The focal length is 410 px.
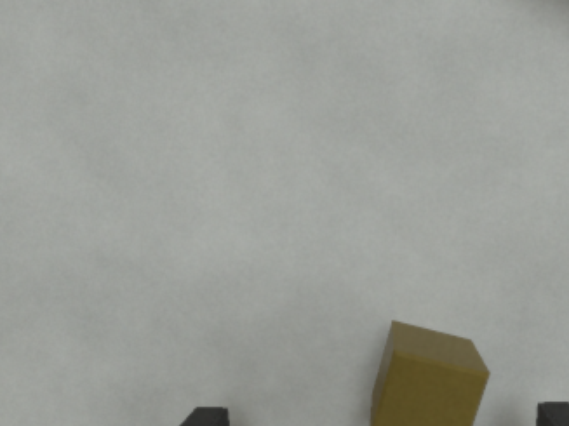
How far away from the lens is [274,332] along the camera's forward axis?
0.15 meters

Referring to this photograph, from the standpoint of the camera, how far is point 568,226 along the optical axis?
4.80 inches

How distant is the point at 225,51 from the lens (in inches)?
5.80

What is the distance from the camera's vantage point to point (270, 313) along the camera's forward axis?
14.9cm

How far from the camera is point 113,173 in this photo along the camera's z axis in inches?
6.26

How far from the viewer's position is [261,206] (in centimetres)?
14.8

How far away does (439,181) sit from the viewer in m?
0.13

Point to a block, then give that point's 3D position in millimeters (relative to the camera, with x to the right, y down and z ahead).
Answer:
(427, 390), at (41, 52, 108)
